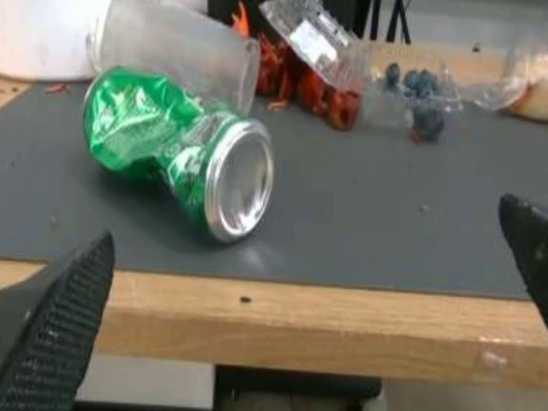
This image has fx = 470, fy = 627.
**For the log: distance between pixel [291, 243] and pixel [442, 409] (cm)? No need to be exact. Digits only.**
118

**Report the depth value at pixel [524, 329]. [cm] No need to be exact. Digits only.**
24

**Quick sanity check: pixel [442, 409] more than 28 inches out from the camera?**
Yes

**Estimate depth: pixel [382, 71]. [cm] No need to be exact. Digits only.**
68

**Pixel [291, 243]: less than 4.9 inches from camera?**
No

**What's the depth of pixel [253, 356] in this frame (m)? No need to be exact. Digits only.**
0.23

